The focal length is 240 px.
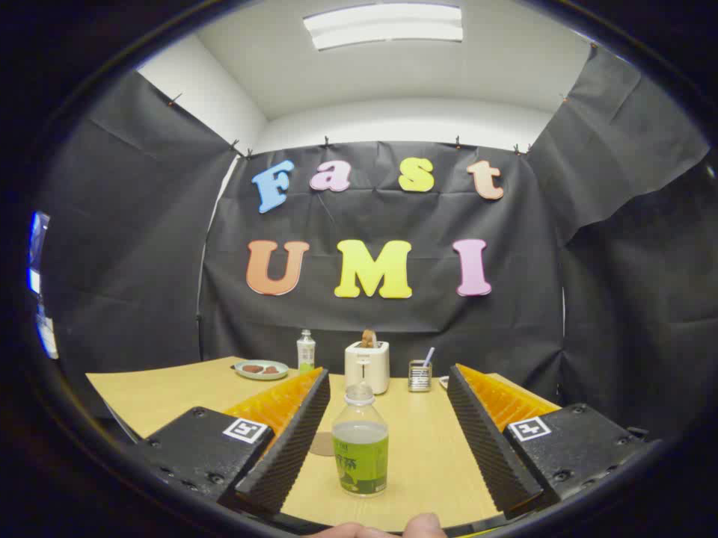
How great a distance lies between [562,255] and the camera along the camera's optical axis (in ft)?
2.509

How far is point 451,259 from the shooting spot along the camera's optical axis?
95.6cm

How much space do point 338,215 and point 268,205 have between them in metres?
0.436

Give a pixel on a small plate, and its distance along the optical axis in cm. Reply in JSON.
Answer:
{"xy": [262, 370], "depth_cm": 74.6}

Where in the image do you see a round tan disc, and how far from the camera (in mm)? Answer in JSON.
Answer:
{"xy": [322, 443], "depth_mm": 313}

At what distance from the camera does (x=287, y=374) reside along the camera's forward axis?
0.751 metres

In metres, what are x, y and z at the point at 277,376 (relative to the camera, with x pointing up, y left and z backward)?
(-0.410, 0.286, -0.702)

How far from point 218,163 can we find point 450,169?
145.8 centimetres

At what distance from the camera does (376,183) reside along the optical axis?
3.758 feet

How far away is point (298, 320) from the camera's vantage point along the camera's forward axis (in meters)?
1.003

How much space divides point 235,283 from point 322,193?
0.685 meters

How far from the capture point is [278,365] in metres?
0.818

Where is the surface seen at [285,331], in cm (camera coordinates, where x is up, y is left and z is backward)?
(-31.0, 33.1, -99.7)

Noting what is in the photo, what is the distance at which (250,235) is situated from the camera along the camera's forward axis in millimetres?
1186

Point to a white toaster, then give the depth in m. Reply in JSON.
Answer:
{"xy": [367, 366], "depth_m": 0.626}

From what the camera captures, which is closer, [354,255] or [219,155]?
[354,255]

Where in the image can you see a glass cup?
(419, 376)

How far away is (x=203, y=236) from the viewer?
1187mm

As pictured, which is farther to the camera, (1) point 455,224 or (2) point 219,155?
(2) point 219,155

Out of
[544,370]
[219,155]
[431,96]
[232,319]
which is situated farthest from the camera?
[431,96]

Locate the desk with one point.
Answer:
[160, 393]

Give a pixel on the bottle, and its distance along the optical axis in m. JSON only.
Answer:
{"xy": [360, 441], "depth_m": 0.171}

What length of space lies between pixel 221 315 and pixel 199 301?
0.208 metres
